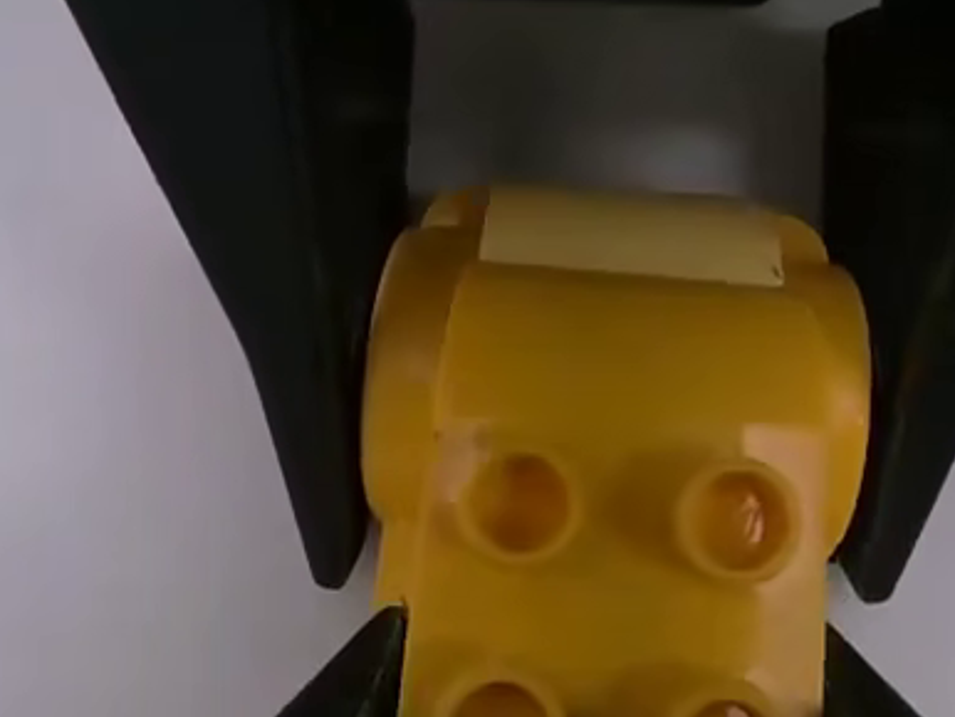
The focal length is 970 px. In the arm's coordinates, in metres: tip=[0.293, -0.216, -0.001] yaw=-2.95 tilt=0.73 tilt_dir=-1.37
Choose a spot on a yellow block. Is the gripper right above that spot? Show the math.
Yellow block: at (612, 446)
Spot straight below the gripper: (592, 663)
Offset right in the picture ≈ 0.002 m
Offset up in the picture ≈ 0.019 m
Picture right, in the arm's axes = (cos(yaw), sin(yaw)) = (cos(-2.95), sin(-2.95)) = (-0.982, -0.190)
Picture up, in the arm's axes = (-sin(yaw), cos(yaw)) = (0.190, -0.982)
Move = offset right × picture right + offset up × picture up = 0.002 × (-0.982, -0.190) + 0.019 × (0.190, -0.982) = (0.002, -0.019) m
Goal = tip + move = (0.293, -0.216) + (0.002, -0.019) = (0.295, -0.235) m
Distance to move = √(0.002² + (-0.019)²) = 0.019 m
Lined up (within 0.02 m)? 0.019 < 0.02, so yes
